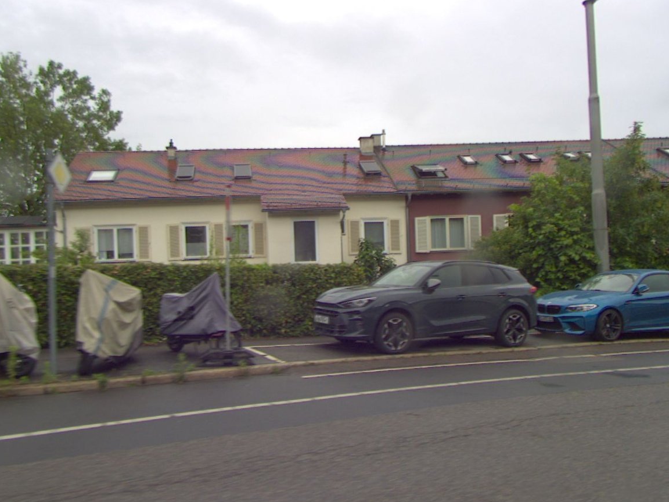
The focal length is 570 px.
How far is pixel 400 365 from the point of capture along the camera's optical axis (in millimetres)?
8892

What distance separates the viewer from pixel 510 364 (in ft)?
30.2

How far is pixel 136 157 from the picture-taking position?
87.0 feet

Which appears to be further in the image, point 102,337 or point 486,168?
point 486,168

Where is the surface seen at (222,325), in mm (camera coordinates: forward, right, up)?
(8994, -1795, -1139)

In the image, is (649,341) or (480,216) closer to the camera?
(649,341)

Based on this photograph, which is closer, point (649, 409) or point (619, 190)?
point (649, 409)

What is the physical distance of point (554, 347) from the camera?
11053 mm

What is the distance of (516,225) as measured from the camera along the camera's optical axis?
59.1 feet

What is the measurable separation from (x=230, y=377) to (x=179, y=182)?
17220mm

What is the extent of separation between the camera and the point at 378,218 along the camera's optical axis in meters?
24.7

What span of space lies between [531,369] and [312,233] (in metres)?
15.0

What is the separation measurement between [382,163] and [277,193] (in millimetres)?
5971

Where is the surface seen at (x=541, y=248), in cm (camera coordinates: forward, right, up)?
(1669, 582, 4)

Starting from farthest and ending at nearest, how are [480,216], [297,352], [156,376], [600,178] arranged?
[480,216], [600,178], [297,352], [156,376]

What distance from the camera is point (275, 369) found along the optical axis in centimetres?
842

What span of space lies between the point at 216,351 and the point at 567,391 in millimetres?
4868

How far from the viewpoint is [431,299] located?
10.2 m

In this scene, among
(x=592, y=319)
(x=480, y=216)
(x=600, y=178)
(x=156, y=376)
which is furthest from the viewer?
(x=480, y=216)

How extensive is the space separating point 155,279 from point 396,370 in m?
5.43

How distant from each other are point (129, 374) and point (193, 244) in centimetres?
1605

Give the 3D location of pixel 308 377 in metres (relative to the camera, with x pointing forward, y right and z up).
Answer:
(8.06, -0.38, -1.72)

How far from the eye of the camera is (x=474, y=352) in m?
10.2
